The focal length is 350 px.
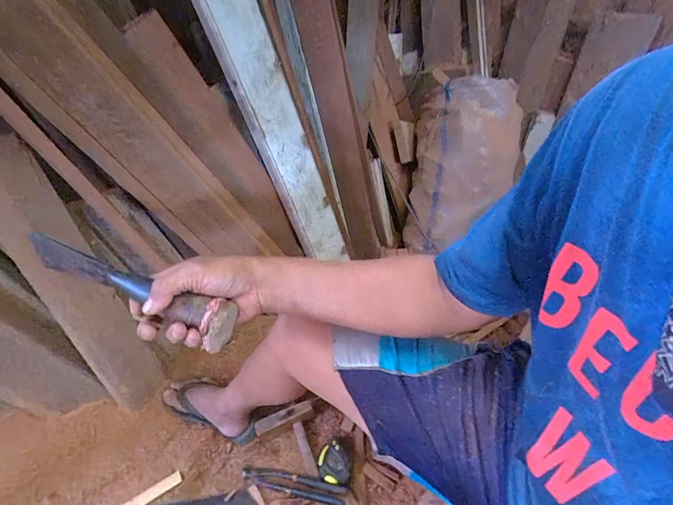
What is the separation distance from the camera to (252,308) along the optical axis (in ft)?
1.291

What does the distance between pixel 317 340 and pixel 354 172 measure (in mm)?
1130

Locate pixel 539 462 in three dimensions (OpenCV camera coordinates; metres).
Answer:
(0.191, 0.197, 0.327)

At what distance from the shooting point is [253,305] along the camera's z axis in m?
0.393

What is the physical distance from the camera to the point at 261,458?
2.498ft

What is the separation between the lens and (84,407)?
33.10 inches

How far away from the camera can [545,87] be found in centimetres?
140.4

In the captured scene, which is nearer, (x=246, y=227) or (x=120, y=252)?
(x=120, y=252)

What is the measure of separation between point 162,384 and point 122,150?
0.582m

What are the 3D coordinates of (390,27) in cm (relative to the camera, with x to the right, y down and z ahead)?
(24.1, -100.7, 155.4)

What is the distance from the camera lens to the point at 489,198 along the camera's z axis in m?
1.256

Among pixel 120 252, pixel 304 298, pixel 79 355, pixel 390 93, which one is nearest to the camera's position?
pixel 304 298

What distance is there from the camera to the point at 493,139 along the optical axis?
1.176 meters

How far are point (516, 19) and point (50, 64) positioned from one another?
59.65 inches

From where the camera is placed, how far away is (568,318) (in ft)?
0.931

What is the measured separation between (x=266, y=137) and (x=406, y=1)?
45.35 inches

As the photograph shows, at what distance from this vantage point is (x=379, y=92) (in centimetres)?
137.3

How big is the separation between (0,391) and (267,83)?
910 mm

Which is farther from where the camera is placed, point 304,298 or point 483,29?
point 483,29

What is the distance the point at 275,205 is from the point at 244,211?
9.2cm

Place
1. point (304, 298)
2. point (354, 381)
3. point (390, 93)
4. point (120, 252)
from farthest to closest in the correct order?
1. point (390, 93)
2. point (120, 252)
3. point (354, 381)
4. point (304, 298)

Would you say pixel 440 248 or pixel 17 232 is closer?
pixel 17 232

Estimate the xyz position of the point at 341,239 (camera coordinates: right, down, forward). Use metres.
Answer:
(0.015, -0.043, 1.138)
